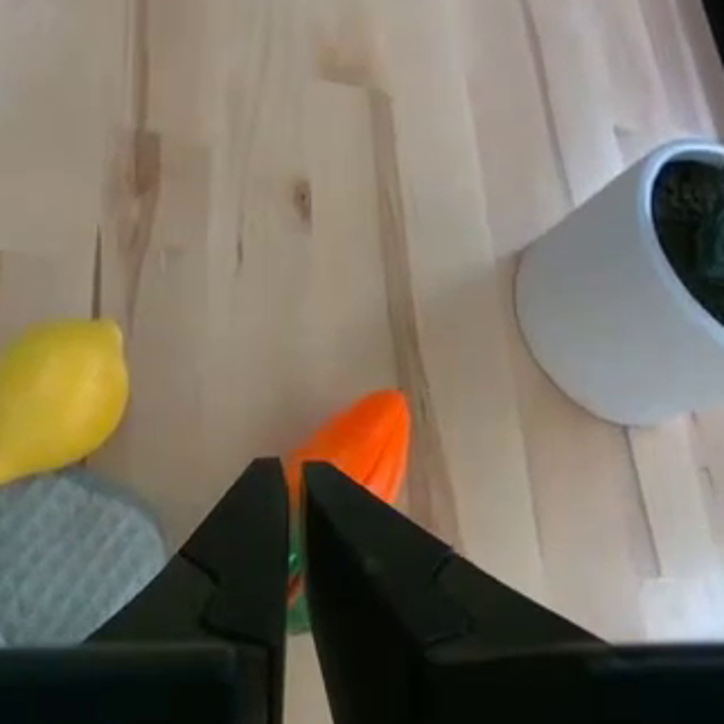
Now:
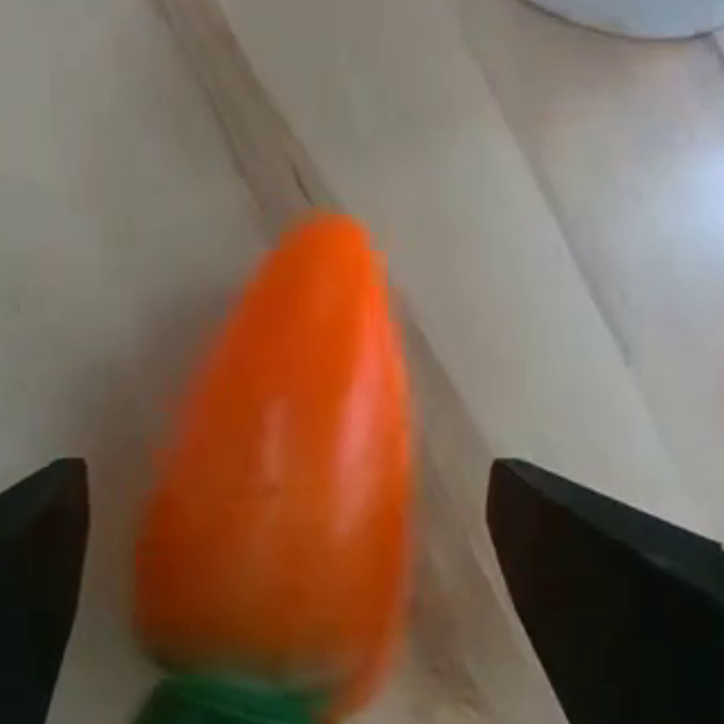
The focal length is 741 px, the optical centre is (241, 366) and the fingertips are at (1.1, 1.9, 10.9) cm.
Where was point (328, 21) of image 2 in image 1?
[458, 344]
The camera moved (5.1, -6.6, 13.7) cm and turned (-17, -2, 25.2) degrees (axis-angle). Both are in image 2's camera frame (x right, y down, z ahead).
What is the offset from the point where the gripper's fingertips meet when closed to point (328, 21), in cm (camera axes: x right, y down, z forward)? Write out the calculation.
Match in image 1: (458, 344)
Lens distortion: small
Corrected for the turn = (458, 344) rotated by (17, 2, -25.2) degrees = (420, 14)
Shift in x = 420 - 328 = 92 px
Pixels from centre = 420 - 241 = 179 px
Depth = (focal length · move right - pixels from centre · move ahead) / shift = (741 · 5.1 - 179 · 13.7) / 92 = (3779.1 - 2452.3) / 92 = 1326.8 / 92 = 14.4 cm
Right of the camera = (x - centre x) · depth / focal length = (328 - 241) · 14.4 / 741 = 1.7 cm
Down from the camera = (y - centre y) · depth / focal length = (21 - 366) · 14.4 / 741 = -6.7 cm
Offset = (right, down, depth) - fingertips = (1.7, -6.7, 14.4) - (1.1, 1.9, 10.9) = (0.6, -8.6, 3.5) cm
Would the fingertips close on that exact spot? no
